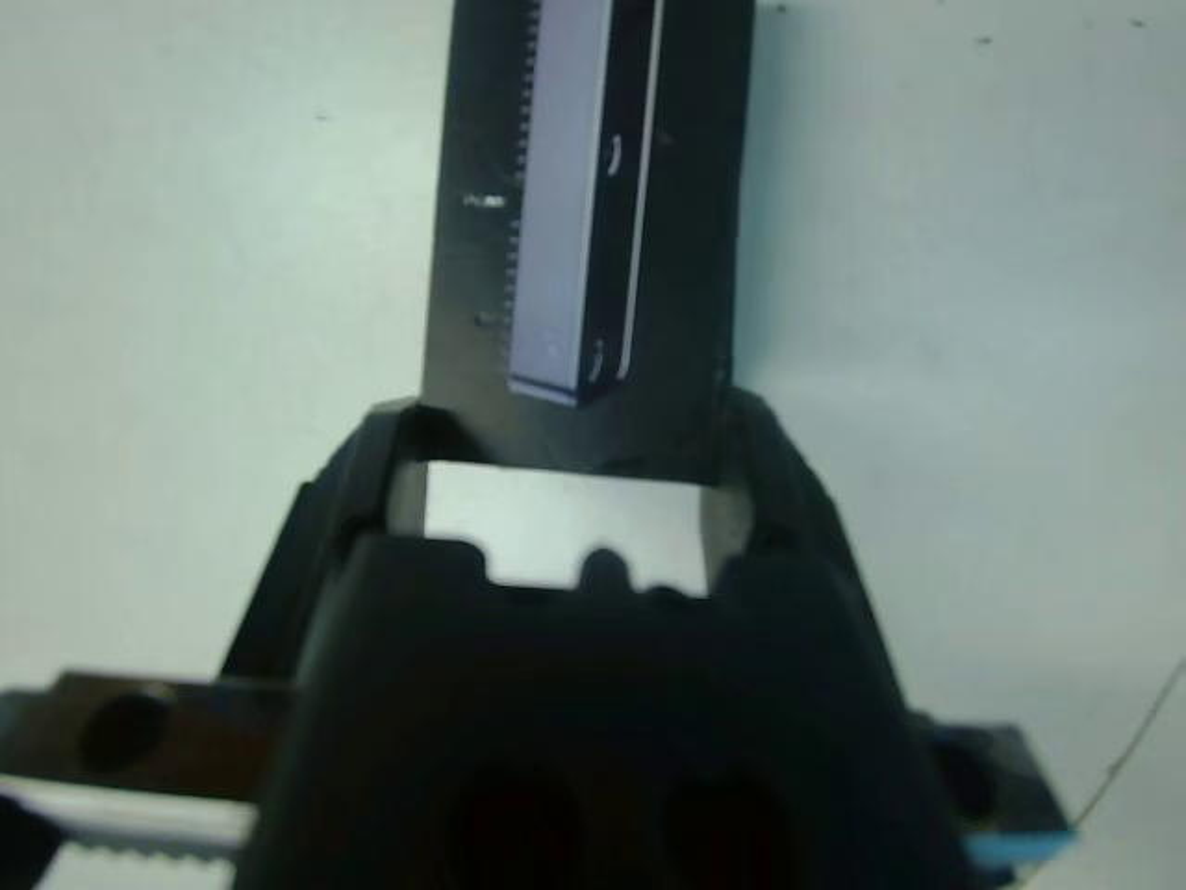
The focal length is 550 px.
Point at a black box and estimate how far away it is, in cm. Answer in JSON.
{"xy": [579, 353], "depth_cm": 9.9}
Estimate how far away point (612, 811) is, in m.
0.040
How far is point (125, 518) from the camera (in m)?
0.217
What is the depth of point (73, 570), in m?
0.231
